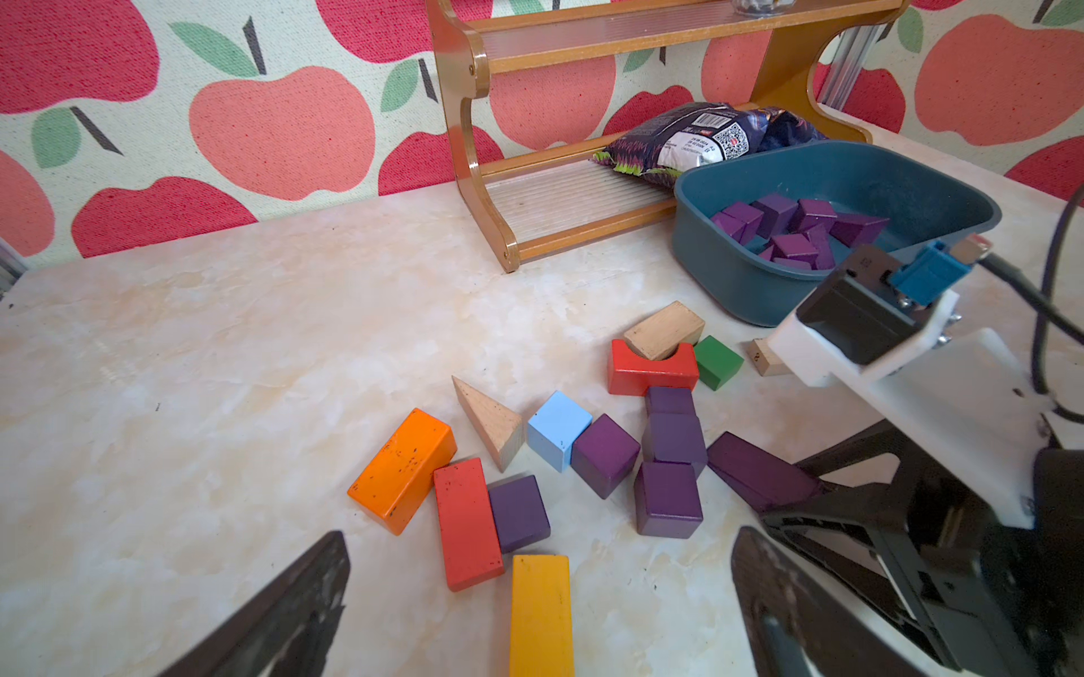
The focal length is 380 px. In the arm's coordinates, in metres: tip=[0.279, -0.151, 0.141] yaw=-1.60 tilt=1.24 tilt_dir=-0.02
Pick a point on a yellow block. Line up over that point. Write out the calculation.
Yellow block: at (540, 615)
Going straight down, the gripper lands at: (541, 628)
Gap right in the image ≈ 0.000 m
Gap up in the image ≈ 0.005 m
Image right, in the arm's axes = (cos(yaw), sin(yaw)) = (cos(-1.60), sin(-1.60)) = (-0.029, -1.000)
Image up, in the arm's axes = (-sin(yaw), cos(yaw)) = (1.000, -0.029)
Move = gap right * image right + gap up * image up = 0.000 * (-0.029, -1.000) + 0.005 * (1.000, -0.029) = (0.005, 0.000) m
Target = tip + move = (0.279, -0.151) + (0.005, 0.000) = (0.284, -0.151) m
Distance to move = sqrt(0.005^2 + 0.000^2) = 0.005 m
Already lined up (within 0.02 m)? 0.005 < 0.02, so yes
